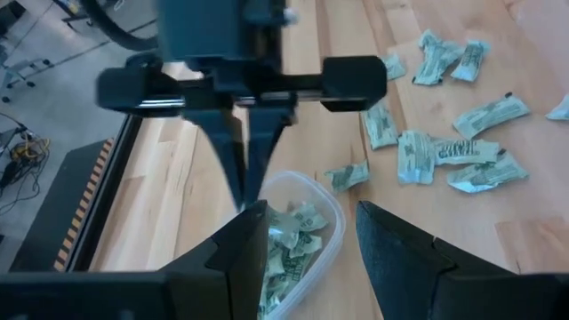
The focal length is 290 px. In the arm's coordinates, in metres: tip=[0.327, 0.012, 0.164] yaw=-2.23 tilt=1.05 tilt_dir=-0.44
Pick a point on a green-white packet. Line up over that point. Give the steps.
Green-white packet: at (502, 110)
Going straight down, the gripper lands at: (371, 302)
Offset right in the image ≈ 0.146 m
Offset up in the image ≈ 0.142 m
Image right, in the arm's axes = (cos(yaw), sin(yaw)) = (cos(-2.23), sin(-2.23)) = (-0.612, -0.790)
Image up, in the arm's axes = (-sin(yaw), cos(yaw)) = (0.790, -0.612)
Move = offset right × image right + offset up × image up = 0.146 × (-0.612, -0.790) + 0.142 × (0.790, -0.612) = (0.023, -0.202) m
Target = tip + move = (0.327, 0.012) + (0.023, -0.202) = (0.350, -0.190) m
Length of the move = √(0.023² + (-0.202)²) = 0.203 m
Lined up before the move (within 0.02 m)? 0.203 ≥ 0.02, so no
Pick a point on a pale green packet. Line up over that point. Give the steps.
Pale green packet: at (378, 119)
Going straight down, the gripper lands at: (371, 302)
Offset right in the image ≈ 0.041 m
Offset up in the image ≈ 0.168 m
Image right, in the arm's axes = (cos(yaw), sin(yaw)) = (cos(-2.23), sin(-2.23)) = (-0.612, -0.790)
Image up, in the arm's axes = (-sin(yaw), cos(yaw)) = (0.790, -0.612)
Move = offset right × image right + offset up × image up = 0.041 × (-0.612, -0.790) + 0.168 × (0.790, -0.612) = (0.108, -0.135) m
Target = tip + move = (0.327, 0.012) + (0.108, -0.135) = (0.435, -0.123) m
Length of the move = √(0.108² + (-0.135)²) = 0.173 m
Lined up before the move (within 0.02 m)? 0.173 ≥ 0.02, so no
